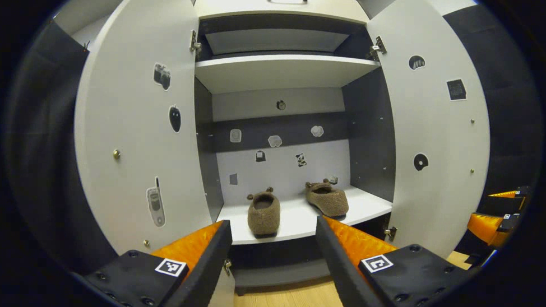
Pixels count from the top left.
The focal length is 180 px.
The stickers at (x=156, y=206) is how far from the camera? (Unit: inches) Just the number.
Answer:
6.8
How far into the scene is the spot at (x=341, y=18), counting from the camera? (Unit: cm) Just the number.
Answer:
35.1
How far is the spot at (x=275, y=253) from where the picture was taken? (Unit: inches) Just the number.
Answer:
22.0
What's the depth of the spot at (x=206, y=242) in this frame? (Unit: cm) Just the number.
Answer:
10.8
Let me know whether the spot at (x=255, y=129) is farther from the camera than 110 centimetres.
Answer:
no
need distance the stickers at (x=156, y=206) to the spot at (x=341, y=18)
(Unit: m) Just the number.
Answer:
0.642
